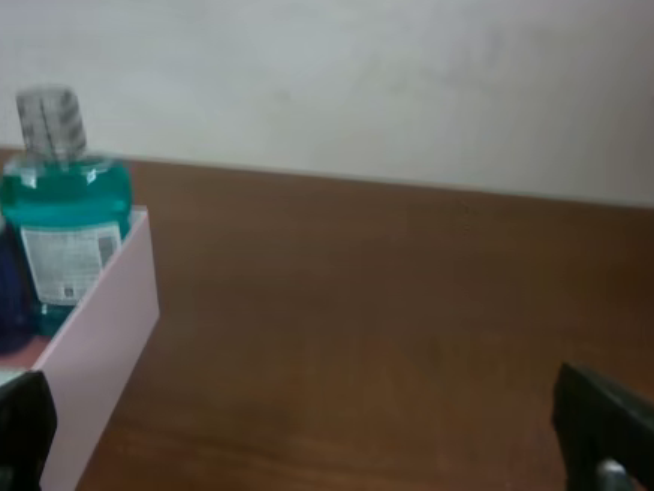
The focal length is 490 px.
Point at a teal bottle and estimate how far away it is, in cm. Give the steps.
Position in the image: (62, 190)
Endpoints: (9, 221), (129, 184)
Apparent size = √((129 - 9)² + (221 - 184)²) = 126 px
Physical size ≈ 7.5 cm
Depth = focal length × physical size / apparent size = 490 × 7.5 / 126 = 29.2 cm
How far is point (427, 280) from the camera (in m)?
0.436
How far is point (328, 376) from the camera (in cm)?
33.2
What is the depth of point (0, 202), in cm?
29.1
